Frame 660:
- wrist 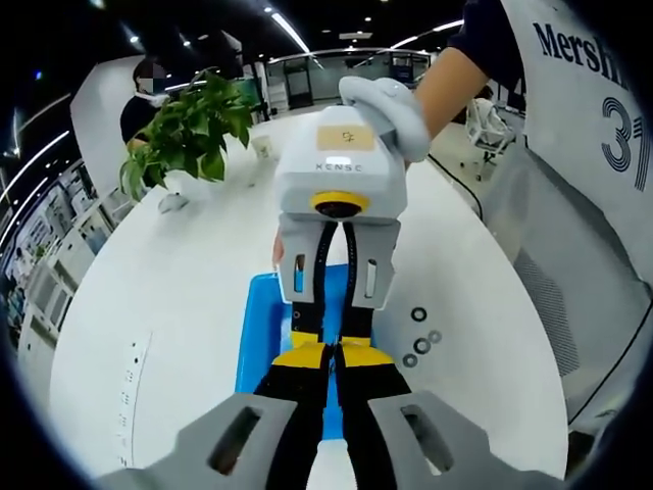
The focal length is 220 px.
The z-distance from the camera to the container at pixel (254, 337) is 19.3 cm.
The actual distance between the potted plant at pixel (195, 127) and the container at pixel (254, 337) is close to 40.3 cm.
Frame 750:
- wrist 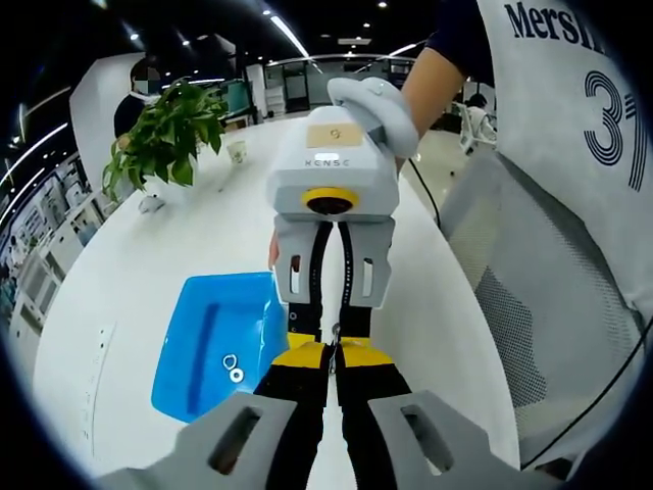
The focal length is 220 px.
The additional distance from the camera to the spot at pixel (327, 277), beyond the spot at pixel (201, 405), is 13.2 cm.
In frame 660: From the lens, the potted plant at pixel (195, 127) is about 32.0 cm away.
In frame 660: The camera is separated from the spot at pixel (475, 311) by 21.0 cm.
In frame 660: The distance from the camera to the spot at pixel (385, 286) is 14.2 cm.
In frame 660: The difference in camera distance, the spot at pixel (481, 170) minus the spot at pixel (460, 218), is 167.2 cm.
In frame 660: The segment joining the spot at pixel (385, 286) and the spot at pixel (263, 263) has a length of 22.5 cm.
